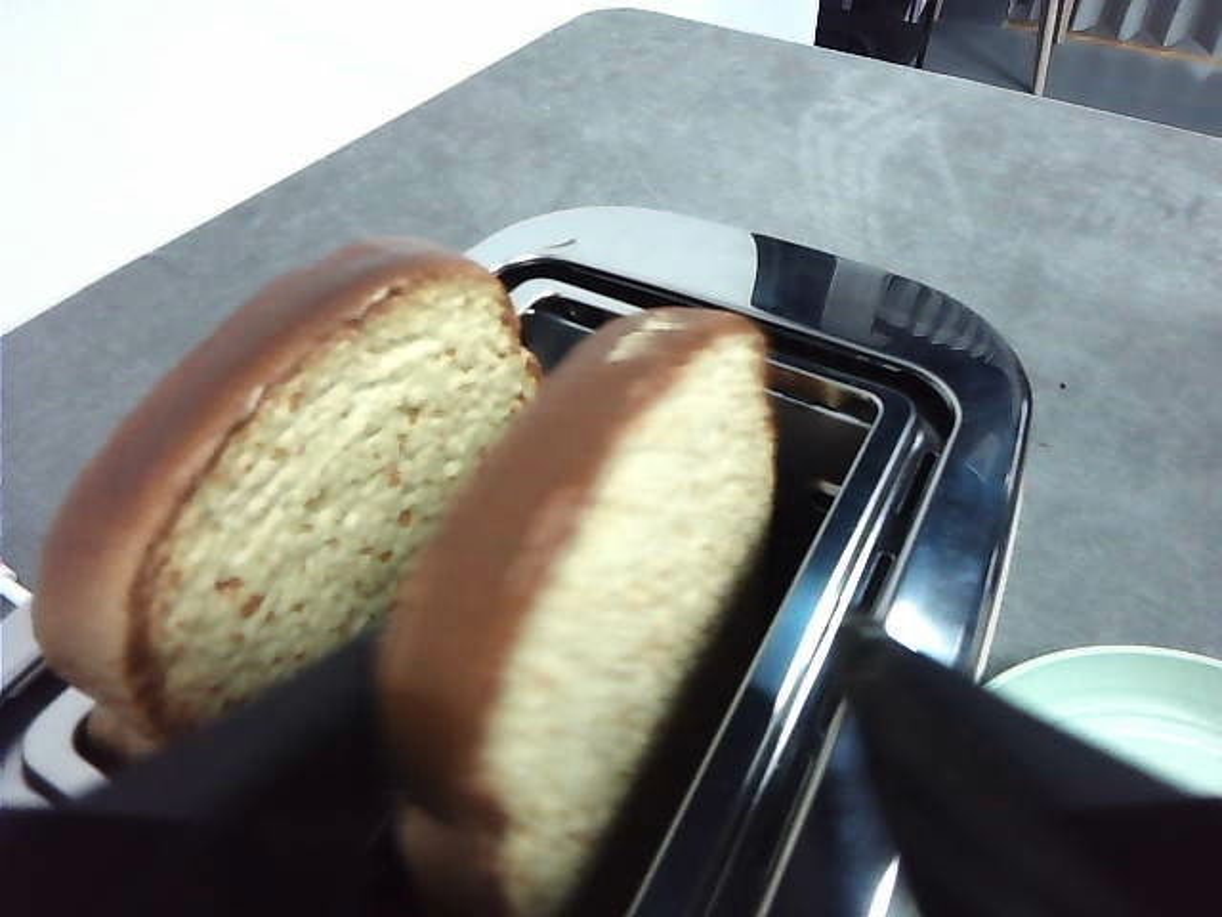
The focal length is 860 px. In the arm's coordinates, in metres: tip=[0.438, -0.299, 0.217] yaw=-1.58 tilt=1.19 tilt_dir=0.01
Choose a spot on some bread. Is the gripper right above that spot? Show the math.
Bread: pixel (566, 597)
Spot straight below the gripper: (624, 635)
Gap right in the image ≈ -0.007 m
Gap up in the image ≈ -0.008 m, after correcting for the viewing angle (in raw pixels, the point is above the landing spot)
Image right, in the arm's axes = (cos(yaw), sin(yaw)) = (cos(-1.58), sin(-1.58)) = (-0.009, -1.000)
Image up, in the arm's axes = (-sin(yaw), cos(yaw)) = (1.000, -0.009)
Move = gap right · image right + gap up · image up = -0.007 · (-0.009, -1.000) + (-0.008) · (1.000, -0.009) = (-0.008, 0.007) m
New position = tip + move = (0.438, -0.299) + (-0.008, 0.007) = (0.430, -0.292) m
Distance to move = √((-0.008)² + 0.007²) = 0.011 m
Lined up (within 0.02 m)? 0.011 < 0.02, so yes
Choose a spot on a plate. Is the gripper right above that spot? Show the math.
Plate: pixel (1142, 705)
Spot straight below the gripper: (624, 635)
Gap right in the image ≈ 0.190 m
Gap up in the image ≈ 0.102 m, after correcting for the viewing angle (in raw pixels, the point is below the landing spot)
Image right, in the arm's axes = (cos(yaw), sin(yaw)) = (cos(-1.58), sin(-1.58)) = (-0.009, -1.000)
Image up, in the arm's axes = (-sin(yaw), cos(yaw)) = (1.000, -0.009)
Move = gap right · image right + gap up · image up = 0.190 · (-0.009, -1.000) + 0.102 · (1.000, -0.009) = (0.100, -0.191) m
New position = tip + move = (0.438, -0.299) + (0.100, -0.191) = (0.538, -0.490) m
Distance to move = √(0.100² + (-0.191)²) = 0.216 m
Lined up (within 0.02 m)? 0.216 ≥ 0.02, so no
